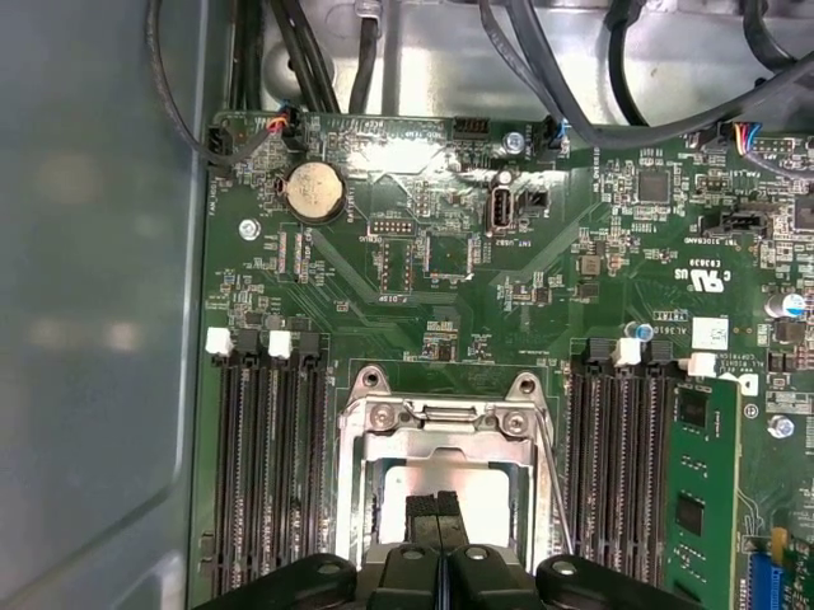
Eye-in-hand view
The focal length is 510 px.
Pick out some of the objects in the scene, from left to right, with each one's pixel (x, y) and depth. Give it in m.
black cable: [151, 24], 0.142 m
black cable: [235, 99], 0.196 m
metal screw: [249, 230], 0.181 m
black cable: [255, 57], 0.199 m
black cable: [299, 64], 0.193 m
black cable: [304, 32], 0.192 m
black cable: [358, 102], 0.196 m
metal screw: [382, 417], 0.175 m
black cable: [492, 29], 0.129 m
metal screw: [514, 142], 0.182 m
metal screw: [514, 422], 0.175 m
black cable: [537, 50], 0.134 m
metal screw: [565, 568], 0.104 m
black cable: [620, 87], 0.188 m
green motherboard: [659, 301], 0.182 m
black cable: [761, 42], 0.172 m
metal screw: [780, 426], 0.178 m

